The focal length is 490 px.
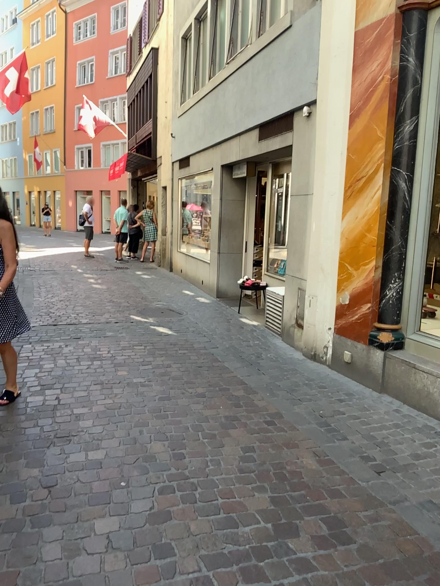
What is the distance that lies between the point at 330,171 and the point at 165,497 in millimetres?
3263

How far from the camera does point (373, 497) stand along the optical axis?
8.30ft

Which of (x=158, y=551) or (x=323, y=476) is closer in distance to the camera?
(x=158, y=551)

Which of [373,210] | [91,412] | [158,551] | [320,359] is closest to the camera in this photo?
[158,551]

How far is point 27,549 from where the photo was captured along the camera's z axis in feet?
6.72

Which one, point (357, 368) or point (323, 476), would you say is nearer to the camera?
point (323, 476)

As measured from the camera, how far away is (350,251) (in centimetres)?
427

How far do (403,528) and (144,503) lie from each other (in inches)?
48.2

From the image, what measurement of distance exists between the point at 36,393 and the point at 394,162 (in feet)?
11.1

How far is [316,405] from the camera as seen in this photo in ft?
12.3

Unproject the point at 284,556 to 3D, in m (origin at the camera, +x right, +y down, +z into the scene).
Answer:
(0.26, 1.11, 2.04)

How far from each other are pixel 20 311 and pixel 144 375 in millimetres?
1211

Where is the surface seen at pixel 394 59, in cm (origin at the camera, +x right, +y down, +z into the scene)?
(137, -184, 387)

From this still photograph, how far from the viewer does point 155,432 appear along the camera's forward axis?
3129mm

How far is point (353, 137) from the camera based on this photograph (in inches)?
164

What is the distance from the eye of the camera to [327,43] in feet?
14.6

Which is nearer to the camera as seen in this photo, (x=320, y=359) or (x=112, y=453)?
(x=112, y=453)

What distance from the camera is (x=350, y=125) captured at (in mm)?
4188

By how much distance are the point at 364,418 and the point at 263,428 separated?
777 mm

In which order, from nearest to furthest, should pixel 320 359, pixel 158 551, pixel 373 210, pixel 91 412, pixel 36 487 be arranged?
pixel 158 551, pixel 36 487, pixel 91 412, pixel 373 210, pixel 320 359

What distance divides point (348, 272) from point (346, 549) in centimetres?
261

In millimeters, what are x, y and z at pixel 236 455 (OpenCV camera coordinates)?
(89, 971, 2887)

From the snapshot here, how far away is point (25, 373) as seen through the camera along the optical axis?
4121 millimetres
